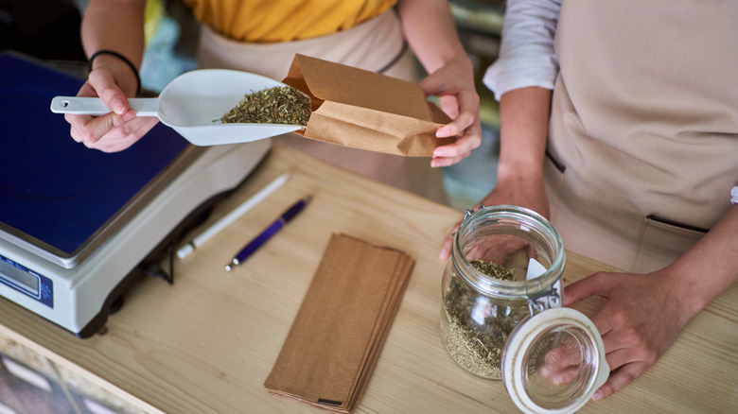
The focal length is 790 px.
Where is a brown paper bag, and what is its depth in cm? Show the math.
Pixel: (366, 110)
Opposite edges: (285, 79), (455, 140)
Size in the image = √((455 − 285)² + (140 − 79)²) = 181 px
True size ≈ 18.2 cm
Depth = focal length × true size ÷ size in the image = 790 × 18.2 ÷ 181 = 79.4 cm
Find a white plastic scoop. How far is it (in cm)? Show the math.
Pixel: (193, 107)
Opposite edges: (51, 103), (301, 128)
Size in the image = √((301 − 51)² + (128 − 103)²) = 251 px
True size ≈ 25.6 cm
Depth = focal length × true size ÷ size in the image = 790 × 25.6 ÷ 251 = 80.6 cm
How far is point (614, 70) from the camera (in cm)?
87.3
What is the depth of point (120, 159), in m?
0.875
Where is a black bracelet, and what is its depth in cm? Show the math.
Pixel: (122, 59)
Opposite edges: (96, 51), (140, 78)
Size in the image = √((140 − 96)² + (78 − 51)²) = 52 px
True size ≈ 5.9 cm
Depth = focal length × true size ÷ size in the image = 790 × 5.9 ÷ 52 = 89.6 cm
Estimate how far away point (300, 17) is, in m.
1.049
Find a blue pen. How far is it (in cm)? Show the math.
Pixel: (269, 232)
Opposite edges: (226, 269), (311, 196)
Size in the image = √((311 − 226)² + (269 − 196)²) = 112 px
True size ≈ 12.9 cm
Depth = focal length × true size ÷ size in the image = 790 × 12.9 ÷ 112 = 91.0 cm
